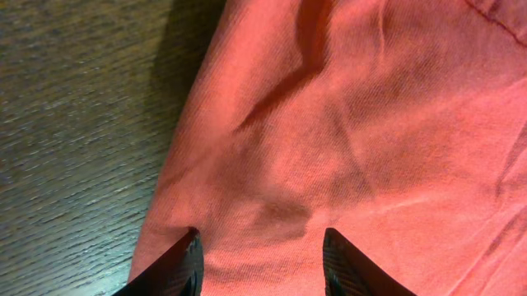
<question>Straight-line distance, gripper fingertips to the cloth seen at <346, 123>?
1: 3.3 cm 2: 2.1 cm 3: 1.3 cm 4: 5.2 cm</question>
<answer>4</answer>
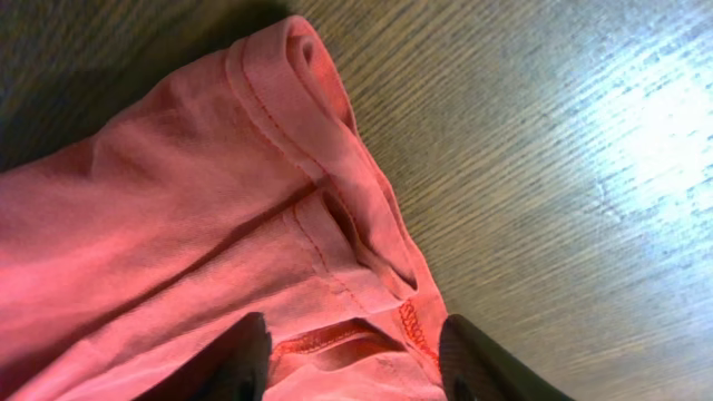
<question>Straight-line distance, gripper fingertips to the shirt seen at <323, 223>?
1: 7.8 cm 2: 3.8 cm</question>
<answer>2</answer>
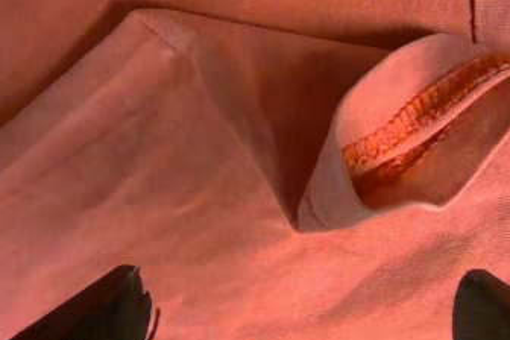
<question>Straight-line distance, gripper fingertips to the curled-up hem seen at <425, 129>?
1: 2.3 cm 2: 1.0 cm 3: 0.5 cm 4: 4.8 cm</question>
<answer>4</answer>
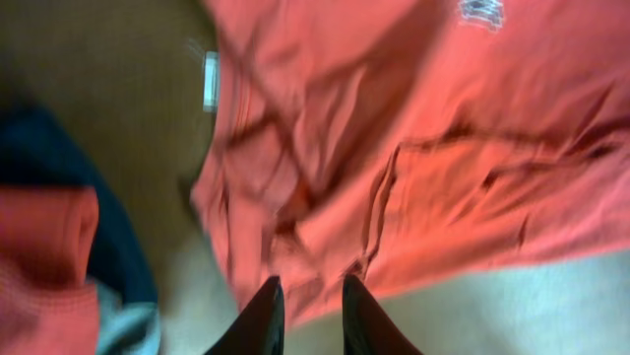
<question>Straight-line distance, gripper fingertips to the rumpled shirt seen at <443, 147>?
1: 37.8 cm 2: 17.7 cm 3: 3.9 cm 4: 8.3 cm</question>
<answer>2</answer>
